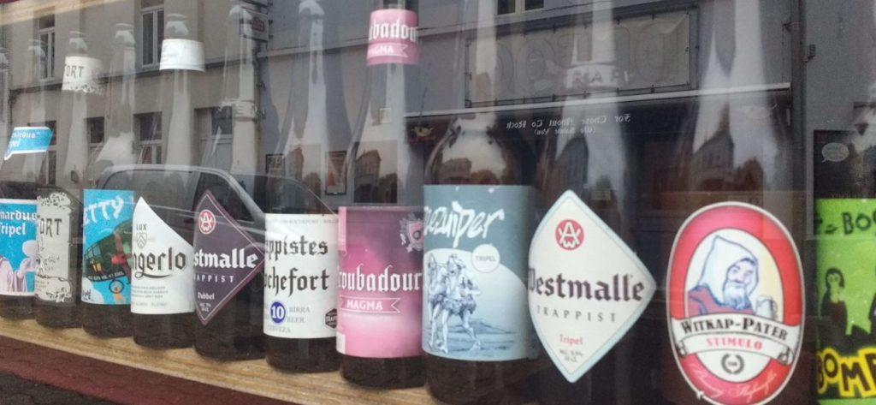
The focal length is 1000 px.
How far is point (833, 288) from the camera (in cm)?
46.4
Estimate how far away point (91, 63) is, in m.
0.818
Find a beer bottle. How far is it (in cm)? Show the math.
Pixel: (157, 206)
Opposite edges: (157, 345), (181, 16)
Size in pixels = sqrt((181 - 157)**2 + (345 - 16)**2) = 330 px
True size ~ 22.1 cm
Distance = focal length * true size / size in pixels = 1000 * 22.1 / 330 = 67.0 cm
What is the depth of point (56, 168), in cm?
80.2
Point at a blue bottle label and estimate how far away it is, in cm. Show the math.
Pixel: (476, 271)
Opposite edges: (476, 186), (478, 360)
Size in pixels = sqrt((478 - 476)**2 + (360 - 186)**2) = 174 px
True size ~ 9.0 cm
Distance = focal length * true size / size in pixels = 1000 * 9.0 / 174 = 51.7 cm
